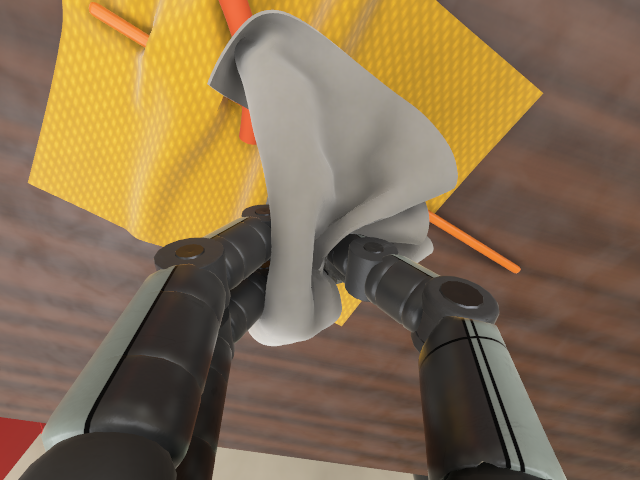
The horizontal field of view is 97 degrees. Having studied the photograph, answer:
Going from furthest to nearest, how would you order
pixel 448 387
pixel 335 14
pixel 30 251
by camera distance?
1. pixel 30 251
2. pixel 335 14
3. pixel 448 387

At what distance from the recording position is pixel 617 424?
1.396 feet

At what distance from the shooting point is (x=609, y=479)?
1.674 feet

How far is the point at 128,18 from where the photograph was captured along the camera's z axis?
18.5cm

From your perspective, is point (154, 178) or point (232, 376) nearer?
point (154, 178)

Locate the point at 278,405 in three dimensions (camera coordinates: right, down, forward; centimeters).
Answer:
(-5.8, 23.2, 39.8)

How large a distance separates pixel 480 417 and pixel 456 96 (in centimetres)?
22.5

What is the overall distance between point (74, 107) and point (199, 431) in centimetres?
26.3

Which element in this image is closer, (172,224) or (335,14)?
(335,14)

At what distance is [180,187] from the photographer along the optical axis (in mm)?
242

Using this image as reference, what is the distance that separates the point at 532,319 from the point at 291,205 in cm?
35.5

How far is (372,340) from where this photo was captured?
337 mm

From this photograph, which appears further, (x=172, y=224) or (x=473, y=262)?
(x=473, y=262)

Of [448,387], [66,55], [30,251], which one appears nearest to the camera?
[448,387]

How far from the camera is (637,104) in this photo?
8.51 inches

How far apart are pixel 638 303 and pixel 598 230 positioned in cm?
12.5

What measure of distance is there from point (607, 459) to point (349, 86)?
732 mm

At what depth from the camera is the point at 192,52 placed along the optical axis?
18.7 centimetres

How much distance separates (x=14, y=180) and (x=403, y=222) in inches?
12.74

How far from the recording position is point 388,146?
0.107 metres

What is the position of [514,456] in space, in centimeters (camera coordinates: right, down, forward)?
(3.1, 3.5, 4.5)

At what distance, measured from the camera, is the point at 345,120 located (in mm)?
118

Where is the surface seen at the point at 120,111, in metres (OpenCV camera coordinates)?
(-0.152, -0.098, 0.216)
